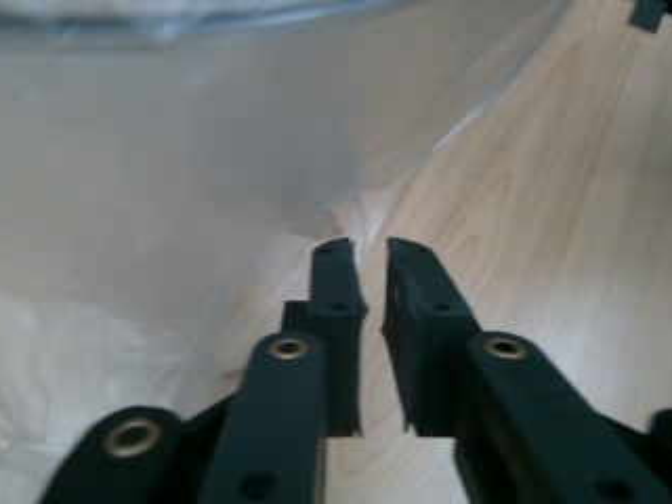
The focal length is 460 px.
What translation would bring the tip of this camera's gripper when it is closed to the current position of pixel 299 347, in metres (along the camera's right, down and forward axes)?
(-0.013, 0.008, -0.040)

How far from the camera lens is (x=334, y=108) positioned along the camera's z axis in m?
0.270

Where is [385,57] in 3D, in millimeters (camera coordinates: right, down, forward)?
(31, -124, 292)

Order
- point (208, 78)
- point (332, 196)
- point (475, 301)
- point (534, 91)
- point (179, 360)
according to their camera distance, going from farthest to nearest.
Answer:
point (534, 91) > point (208, 78) > point (332, 196) > point (475, 301) > point (179, 360)

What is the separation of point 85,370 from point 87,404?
0.045ft

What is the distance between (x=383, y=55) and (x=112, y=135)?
171 mm

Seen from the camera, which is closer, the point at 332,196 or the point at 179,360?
the point at 179,360

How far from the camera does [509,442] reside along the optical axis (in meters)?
0.058

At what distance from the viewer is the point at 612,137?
0.921 ft

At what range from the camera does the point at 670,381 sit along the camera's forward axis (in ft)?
0.673

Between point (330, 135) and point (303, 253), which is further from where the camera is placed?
point (330, 135)

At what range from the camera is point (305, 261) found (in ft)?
0.712

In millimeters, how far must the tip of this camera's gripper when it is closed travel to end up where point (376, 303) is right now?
96

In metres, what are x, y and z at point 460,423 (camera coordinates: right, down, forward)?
(0.021, 0.029, 0.079)

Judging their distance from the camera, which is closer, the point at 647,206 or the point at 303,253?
the point at 303,253

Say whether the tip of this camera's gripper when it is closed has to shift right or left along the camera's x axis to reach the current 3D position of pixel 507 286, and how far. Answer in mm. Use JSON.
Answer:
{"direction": "right", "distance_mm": 75}

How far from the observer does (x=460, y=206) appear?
24.0 cm

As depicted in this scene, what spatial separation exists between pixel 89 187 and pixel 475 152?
0.206 m

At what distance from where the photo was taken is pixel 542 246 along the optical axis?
0.767 feet

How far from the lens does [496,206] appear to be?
24.3 centimetres

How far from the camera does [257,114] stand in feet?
0.845

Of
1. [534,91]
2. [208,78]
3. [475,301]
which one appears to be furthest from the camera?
[534,91]

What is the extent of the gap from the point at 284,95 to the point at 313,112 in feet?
0.066

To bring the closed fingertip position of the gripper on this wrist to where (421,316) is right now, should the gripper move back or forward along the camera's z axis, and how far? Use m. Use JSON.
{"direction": "back", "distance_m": 0.034}

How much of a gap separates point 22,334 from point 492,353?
7.43 inches

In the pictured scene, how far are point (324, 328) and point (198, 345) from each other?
0.414 ft

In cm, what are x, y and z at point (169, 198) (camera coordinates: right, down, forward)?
(-8.3, -2.7, 22.4)
